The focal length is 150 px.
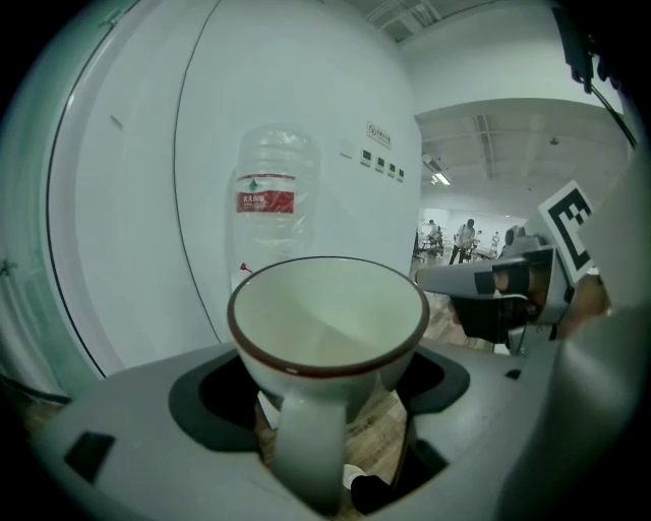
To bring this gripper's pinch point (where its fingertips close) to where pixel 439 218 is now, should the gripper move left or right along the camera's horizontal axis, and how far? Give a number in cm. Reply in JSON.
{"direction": "right", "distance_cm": 445.1}

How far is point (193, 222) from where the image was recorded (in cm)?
42.8

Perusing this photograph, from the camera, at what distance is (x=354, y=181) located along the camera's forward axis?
806mm

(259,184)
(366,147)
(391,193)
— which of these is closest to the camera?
(259,184)

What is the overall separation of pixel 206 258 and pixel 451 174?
288.12 inches

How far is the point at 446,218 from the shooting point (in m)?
4.958

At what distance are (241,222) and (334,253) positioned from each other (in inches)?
21.50

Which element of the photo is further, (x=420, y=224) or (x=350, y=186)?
(x=420, y=224)

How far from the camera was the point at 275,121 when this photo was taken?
1.587ft

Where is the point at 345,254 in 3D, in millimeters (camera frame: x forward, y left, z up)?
(904, -116, 33)

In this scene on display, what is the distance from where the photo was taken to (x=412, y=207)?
1250mm

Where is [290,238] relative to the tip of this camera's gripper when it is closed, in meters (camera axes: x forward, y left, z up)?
(0.304, 0.106, 0.114)

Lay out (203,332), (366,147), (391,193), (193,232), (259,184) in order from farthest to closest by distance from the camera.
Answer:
(391,193), (366,147), (203,332), (193,232), (259,184)

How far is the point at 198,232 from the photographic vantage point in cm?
44.7

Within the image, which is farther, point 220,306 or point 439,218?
point 439,218

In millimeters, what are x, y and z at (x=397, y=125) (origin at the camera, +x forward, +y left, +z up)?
(896, -552, 1047)

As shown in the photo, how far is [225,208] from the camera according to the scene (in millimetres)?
480

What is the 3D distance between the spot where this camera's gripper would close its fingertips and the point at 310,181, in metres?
0.415

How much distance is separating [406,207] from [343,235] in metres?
0.745

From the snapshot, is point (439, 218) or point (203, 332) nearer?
point (203, 332)

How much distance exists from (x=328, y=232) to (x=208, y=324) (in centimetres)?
70.5

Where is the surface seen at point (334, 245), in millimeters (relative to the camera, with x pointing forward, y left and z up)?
(836, -45, 81)

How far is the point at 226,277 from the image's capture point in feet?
1.758

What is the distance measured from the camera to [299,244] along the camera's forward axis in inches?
17.18

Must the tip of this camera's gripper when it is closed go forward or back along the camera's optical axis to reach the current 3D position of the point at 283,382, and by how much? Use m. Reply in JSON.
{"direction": "back", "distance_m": 0.048}

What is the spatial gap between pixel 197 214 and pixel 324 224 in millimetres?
555

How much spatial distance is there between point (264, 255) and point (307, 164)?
0.931ft
